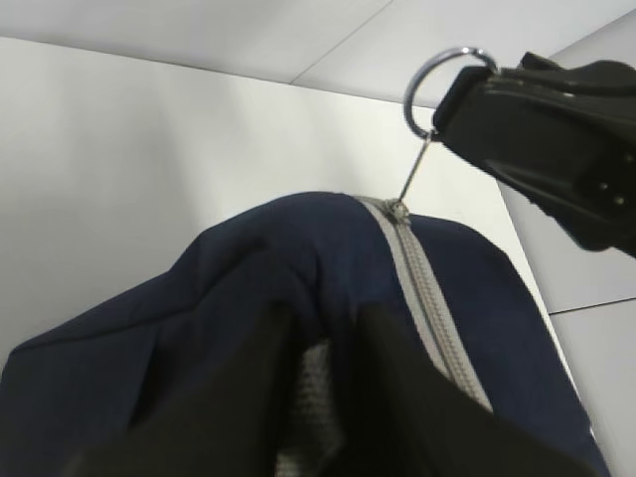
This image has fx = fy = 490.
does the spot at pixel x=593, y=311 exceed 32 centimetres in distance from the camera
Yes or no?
yes

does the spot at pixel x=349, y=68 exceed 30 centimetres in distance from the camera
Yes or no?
yes

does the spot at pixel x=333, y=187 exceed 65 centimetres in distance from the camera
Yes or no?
no

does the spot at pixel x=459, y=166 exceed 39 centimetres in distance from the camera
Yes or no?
yes

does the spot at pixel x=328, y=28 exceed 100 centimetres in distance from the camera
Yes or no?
no

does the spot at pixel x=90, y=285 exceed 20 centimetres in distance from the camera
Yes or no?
yes

